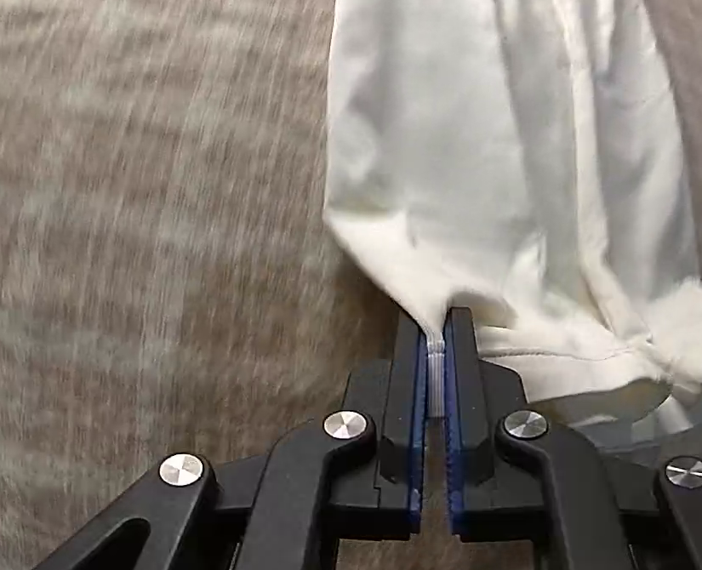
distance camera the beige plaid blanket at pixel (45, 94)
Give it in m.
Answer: 0.147 meters.
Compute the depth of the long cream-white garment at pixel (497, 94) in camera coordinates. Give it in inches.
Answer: 7.8 inches.
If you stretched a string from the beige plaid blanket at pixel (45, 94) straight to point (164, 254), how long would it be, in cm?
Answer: 7.0 centimeters.
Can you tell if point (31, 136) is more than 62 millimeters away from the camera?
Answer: Yes.
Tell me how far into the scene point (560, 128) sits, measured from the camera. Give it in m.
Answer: 0.211 meters.
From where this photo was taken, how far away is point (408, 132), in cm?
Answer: 18.2 centimeters.
